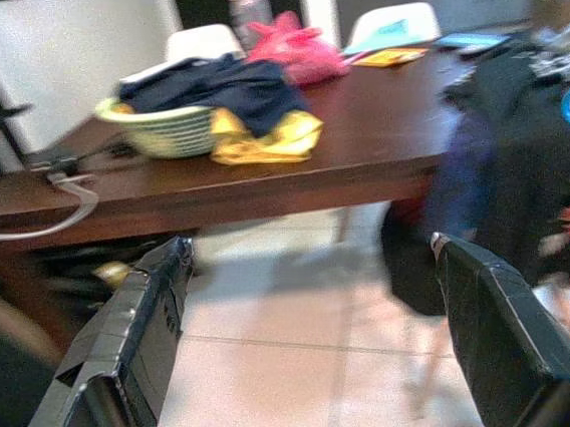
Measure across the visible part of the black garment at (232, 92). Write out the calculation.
Real size ≈ 24.2 cm
Edge pixels: (151, 76), (307, 108)
Size in pixels = √((307 - 151)² + (108 - 76)²) = 159 px
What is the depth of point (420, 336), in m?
1.00
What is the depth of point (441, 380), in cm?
89.7
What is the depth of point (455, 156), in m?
0.49
